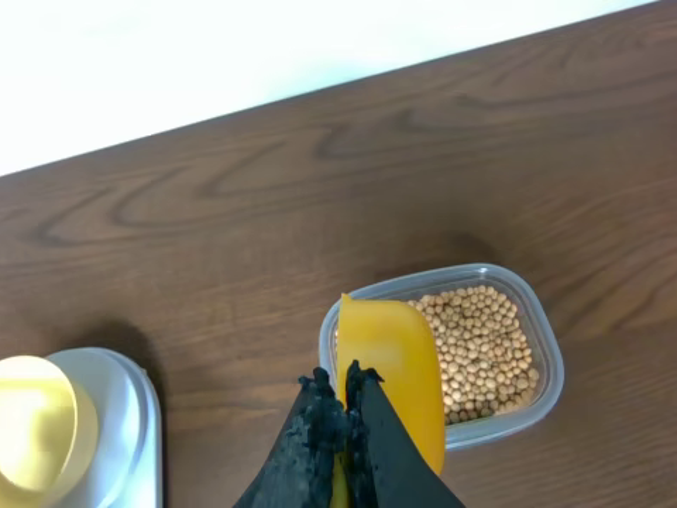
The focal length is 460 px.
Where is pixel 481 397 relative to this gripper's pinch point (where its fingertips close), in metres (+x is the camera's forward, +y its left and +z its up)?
(0.226, -0.102, -0.065)

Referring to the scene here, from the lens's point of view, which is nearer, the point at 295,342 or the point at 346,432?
the point at 346,432

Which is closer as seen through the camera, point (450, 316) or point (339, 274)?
point (450, 316)

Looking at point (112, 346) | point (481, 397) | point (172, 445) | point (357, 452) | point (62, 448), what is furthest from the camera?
point (112, 346)

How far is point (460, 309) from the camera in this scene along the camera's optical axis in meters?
0.352

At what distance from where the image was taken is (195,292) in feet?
1.458

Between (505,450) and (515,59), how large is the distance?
1.400 feet

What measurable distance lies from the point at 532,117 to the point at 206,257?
0.375 meters

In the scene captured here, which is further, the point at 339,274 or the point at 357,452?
the point at 339,274

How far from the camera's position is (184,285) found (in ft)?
1.476

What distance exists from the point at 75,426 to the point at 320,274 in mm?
231

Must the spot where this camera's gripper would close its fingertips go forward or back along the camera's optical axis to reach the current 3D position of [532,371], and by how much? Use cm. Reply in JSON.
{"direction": "forward", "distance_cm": 22.4}

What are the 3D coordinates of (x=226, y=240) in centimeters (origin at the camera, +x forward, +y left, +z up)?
(46.7, 11.5, 1.4)

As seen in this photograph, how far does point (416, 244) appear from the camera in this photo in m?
0.439

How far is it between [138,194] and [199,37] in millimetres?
182

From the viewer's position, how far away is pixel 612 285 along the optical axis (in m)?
0.397

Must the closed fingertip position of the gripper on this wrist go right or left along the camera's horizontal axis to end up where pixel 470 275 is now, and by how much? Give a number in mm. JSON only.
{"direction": "right", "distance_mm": 102}

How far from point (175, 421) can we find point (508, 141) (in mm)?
422

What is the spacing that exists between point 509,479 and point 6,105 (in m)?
0.591

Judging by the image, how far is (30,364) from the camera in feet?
1.108

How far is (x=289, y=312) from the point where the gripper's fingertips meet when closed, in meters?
0.332

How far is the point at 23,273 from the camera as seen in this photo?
0.481 metres

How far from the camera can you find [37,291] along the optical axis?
46.9 centimetres

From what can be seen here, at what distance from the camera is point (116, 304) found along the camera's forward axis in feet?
1.474

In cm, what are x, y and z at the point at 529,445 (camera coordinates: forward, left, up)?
(35.0, -14.5, -14.5)

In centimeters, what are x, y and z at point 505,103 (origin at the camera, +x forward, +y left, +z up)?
(50.7, -18.4, 16.6)

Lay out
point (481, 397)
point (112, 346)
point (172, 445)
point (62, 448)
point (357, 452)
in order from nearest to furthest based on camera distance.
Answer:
point (357, 452), point (481, 397), point (62, 448), point (172, 445), point (112, 346)
